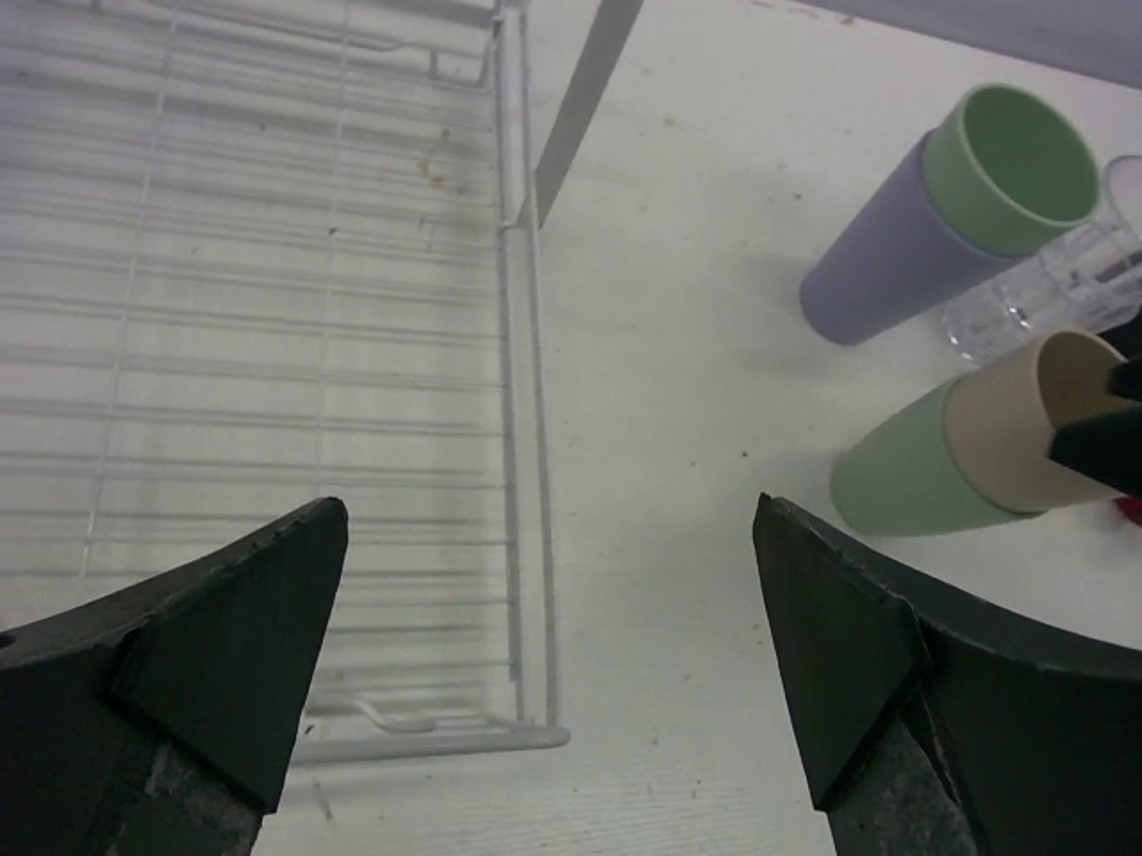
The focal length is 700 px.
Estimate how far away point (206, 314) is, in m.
0.352
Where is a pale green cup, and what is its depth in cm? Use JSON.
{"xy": [1009, 168], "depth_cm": 38.1}
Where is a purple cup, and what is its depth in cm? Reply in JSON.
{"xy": [898, 259], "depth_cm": 38.2}
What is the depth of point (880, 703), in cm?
9.0
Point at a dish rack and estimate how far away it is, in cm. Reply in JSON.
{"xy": [272, 254], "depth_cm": 37.3}
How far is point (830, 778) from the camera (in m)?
0.106
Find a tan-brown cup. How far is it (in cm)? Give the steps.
Location: (1005, 411)
Endpoints: (1024, 347), (1057, 507)
Size in the image = √((1057 - 1024)² + (507 - 347)²) = 163 px
Real size ≈ 7.3 cm
Depth = focal length × real size / size in the image = 700 × 7.3 / 163 = 31.3 cm
